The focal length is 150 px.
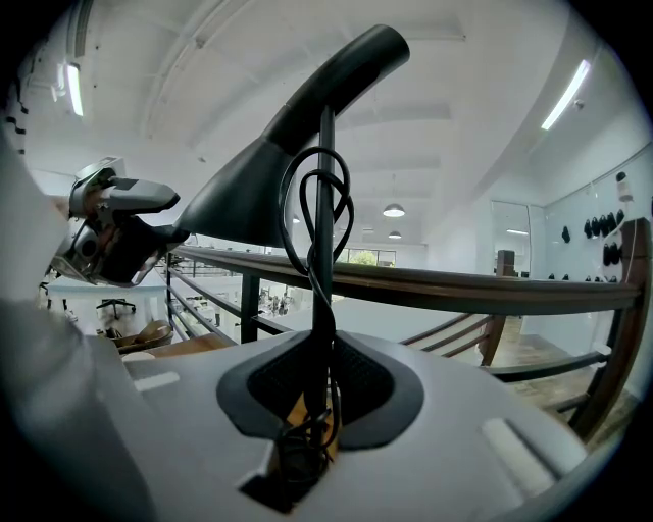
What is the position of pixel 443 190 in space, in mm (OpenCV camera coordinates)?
(2655, -1501, 2772)

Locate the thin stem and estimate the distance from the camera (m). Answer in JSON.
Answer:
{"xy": [325, 254], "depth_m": 0.116}

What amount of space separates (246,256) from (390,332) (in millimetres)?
1676

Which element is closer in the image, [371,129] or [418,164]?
[371,129]

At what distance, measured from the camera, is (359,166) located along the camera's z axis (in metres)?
3.575

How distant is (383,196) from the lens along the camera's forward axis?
454.9 centimetres

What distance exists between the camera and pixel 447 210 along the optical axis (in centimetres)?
267.5

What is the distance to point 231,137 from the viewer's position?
2682 millimetres

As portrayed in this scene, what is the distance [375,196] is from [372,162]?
140.0 centimetres

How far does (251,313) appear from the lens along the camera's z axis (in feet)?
1.748

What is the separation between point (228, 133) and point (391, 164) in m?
3.857

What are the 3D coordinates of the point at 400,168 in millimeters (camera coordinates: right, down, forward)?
(1898, -2202, 3290)

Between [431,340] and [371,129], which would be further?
[371,129]

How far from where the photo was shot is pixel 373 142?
275.7 centimetres

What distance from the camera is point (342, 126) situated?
8.240 ft

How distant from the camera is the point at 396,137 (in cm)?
248.2

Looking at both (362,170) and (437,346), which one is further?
(362,170)

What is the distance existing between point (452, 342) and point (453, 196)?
8.479 feet
